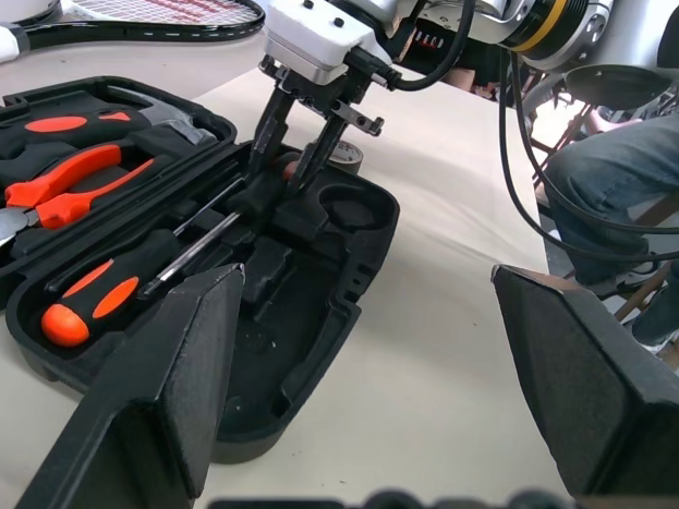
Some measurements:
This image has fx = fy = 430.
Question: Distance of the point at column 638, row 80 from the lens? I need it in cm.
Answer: I'd say 28.2cm.

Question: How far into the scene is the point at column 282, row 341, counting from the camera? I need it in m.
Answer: 0.217m from the camera.

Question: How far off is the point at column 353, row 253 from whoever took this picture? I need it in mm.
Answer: 279mm, roughly.

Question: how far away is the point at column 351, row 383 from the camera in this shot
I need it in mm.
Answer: It's roughly 220mm from the lens.

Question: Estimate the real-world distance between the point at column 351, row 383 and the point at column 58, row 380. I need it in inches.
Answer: Roughly 5.2in in a straight line.

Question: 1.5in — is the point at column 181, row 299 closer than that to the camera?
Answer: no

